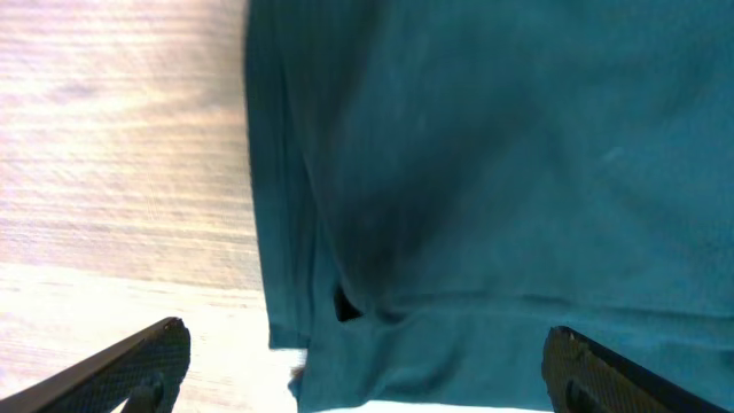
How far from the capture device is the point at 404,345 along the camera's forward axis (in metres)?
0.239

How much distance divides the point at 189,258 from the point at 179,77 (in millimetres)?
108

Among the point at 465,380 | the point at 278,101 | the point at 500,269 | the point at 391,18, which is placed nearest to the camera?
the point at 391,18

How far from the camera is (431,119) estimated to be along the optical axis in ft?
0.585

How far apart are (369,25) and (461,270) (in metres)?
0.135

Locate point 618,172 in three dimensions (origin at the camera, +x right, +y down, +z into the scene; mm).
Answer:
(121, -17, 179)

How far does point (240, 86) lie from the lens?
0.181 m

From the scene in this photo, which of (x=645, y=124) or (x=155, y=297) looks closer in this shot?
(x=645, y=124)

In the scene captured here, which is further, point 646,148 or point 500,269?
point 500,269

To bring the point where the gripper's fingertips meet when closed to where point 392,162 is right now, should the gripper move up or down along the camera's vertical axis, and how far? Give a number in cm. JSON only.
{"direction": "up", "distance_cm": 5.7}

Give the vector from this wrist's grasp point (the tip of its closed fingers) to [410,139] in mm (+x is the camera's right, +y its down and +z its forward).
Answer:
(21, -67, 88)

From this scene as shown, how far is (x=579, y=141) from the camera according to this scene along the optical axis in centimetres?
17.5

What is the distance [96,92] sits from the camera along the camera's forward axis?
19.0cm

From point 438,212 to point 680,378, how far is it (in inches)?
7.30

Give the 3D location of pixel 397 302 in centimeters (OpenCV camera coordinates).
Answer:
(1.7, 5.6, 22.2)

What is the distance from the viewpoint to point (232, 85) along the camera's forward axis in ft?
0.595

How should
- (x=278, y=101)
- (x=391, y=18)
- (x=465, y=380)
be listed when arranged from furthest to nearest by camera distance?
(x=465, y=380) > (x=278, y=101) > (x=391, y=18)

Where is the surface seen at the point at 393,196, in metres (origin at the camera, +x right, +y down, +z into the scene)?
(0.013, -0.006, 0.197)

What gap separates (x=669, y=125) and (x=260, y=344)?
0.263 metres

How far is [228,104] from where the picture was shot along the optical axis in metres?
0.186

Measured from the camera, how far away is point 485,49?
16.3cm

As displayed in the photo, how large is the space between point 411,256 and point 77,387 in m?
0.165

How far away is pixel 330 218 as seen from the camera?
206 millimetres

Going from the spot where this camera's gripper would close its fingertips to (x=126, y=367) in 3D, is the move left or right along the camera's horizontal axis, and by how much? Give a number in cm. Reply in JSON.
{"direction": "left", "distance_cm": 4.6}

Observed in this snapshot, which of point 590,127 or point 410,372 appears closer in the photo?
point 590,127

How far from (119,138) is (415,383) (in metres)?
0.233

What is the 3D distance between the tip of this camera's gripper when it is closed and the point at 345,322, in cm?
14.2
